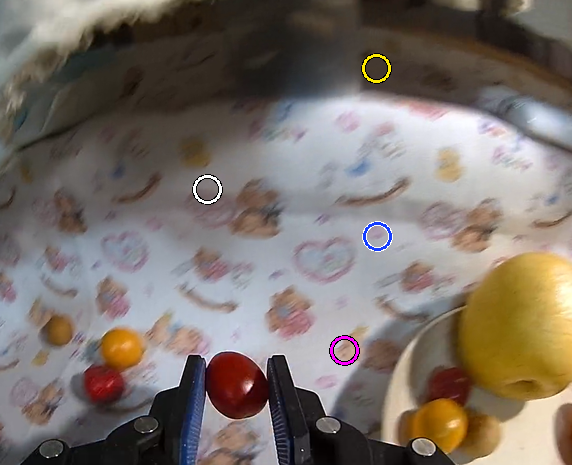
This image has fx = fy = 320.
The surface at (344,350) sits 19.3 centimetres from the camera.
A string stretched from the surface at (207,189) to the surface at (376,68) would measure 17.4 centimetres.
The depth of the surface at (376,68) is 22.9 centimetres.
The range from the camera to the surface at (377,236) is 17.8 centimetres.
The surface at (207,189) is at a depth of 16.8 centimetres.
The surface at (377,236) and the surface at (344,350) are 7.6 centimetres apart.
